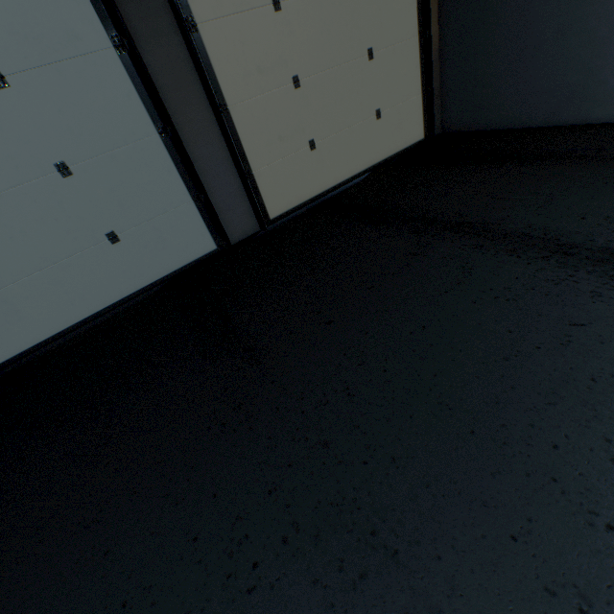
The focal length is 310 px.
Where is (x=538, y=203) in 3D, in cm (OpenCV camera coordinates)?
(150, -67, 198)

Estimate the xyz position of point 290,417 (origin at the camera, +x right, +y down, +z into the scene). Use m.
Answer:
(-0.07, 0.46, 1.27)

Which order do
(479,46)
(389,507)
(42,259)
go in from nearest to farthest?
(389,507), (42,259), (479,46)

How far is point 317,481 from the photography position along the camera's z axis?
1042 millimetres

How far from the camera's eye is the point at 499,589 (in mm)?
730

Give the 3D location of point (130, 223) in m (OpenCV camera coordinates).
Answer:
(-1.39, -0.66, 2.42)

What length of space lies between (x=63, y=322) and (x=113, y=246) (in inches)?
28.5

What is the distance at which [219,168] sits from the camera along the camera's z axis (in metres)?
2.64

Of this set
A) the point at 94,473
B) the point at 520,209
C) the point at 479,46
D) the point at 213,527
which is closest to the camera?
the point at 213,527

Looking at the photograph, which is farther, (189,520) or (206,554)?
(189,520)

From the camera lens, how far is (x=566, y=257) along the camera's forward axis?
5.02ft

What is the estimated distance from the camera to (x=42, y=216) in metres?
2.12

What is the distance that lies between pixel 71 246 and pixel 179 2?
1857mm

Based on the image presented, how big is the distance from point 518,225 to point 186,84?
2.52 metres

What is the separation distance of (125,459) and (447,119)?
457 cm

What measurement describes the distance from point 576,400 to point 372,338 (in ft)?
2.48

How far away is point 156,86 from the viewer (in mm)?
2215

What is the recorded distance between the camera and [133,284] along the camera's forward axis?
8.52 ft

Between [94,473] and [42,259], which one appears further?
[42,259]

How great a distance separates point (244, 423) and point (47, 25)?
256cm

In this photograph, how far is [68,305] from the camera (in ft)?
7.87

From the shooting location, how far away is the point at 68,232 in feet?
7.32

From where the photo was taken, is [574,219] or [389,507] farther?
[574,219]
